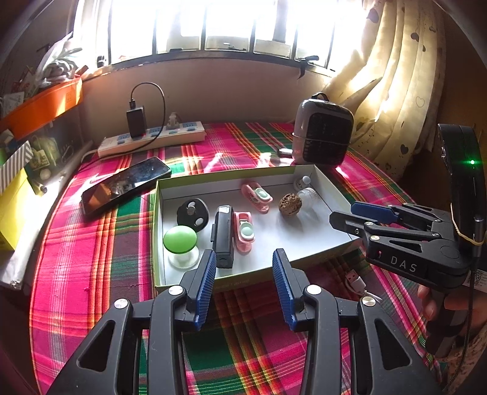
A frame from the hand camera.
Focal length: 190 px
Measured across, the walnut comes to 3 cm.
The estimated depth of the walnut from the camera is 23 cm.
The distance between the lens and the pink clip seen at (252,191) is 25 cm.
